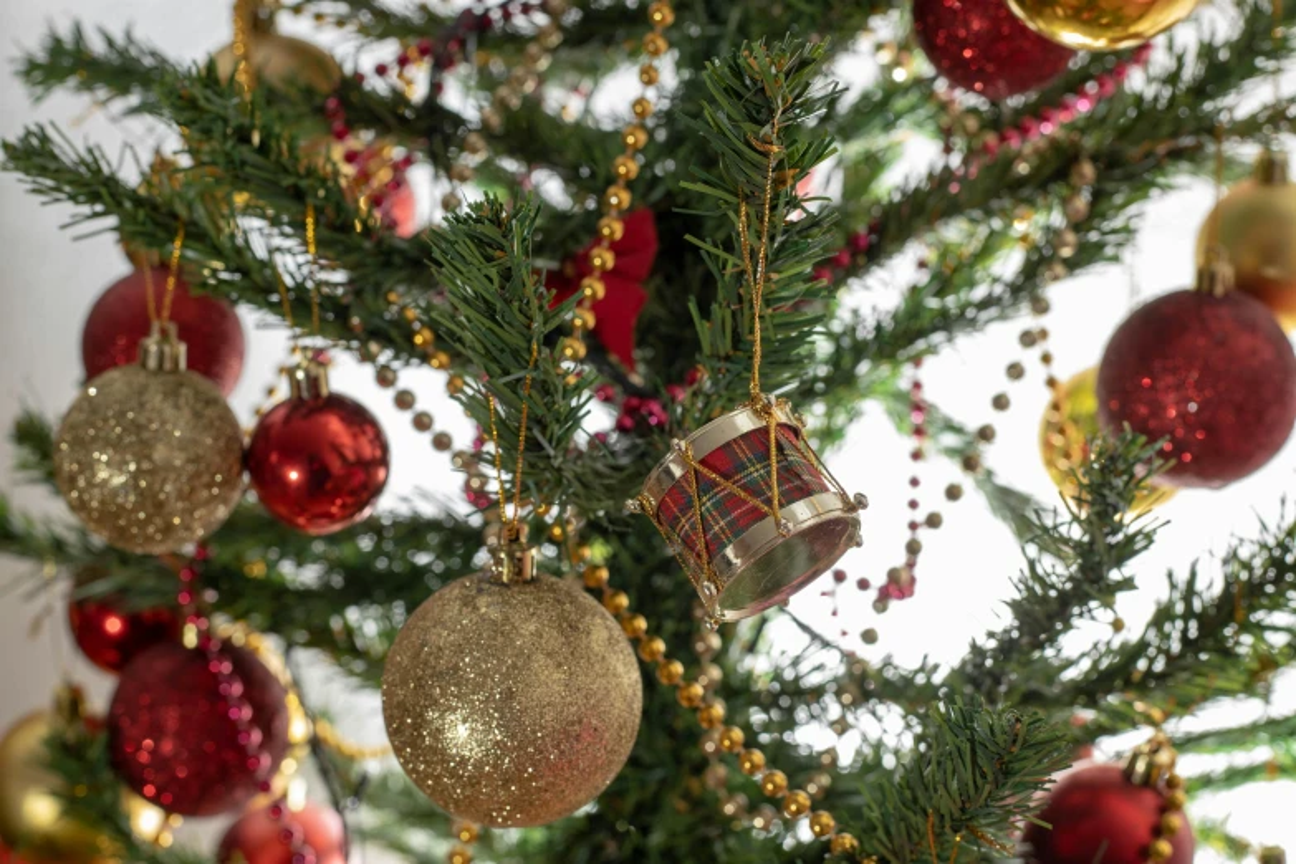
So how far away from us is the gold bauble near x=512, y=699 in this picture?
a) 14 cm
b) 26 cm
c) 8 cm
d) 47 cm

d

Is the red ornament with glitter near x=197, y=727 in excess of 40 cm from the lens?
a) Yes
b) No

a

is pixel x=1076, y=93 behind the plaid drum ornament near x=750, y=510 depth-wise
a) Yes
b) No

a

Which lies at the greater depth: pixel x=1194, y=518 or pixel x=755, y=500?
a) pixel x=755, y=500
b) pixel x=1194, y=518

b

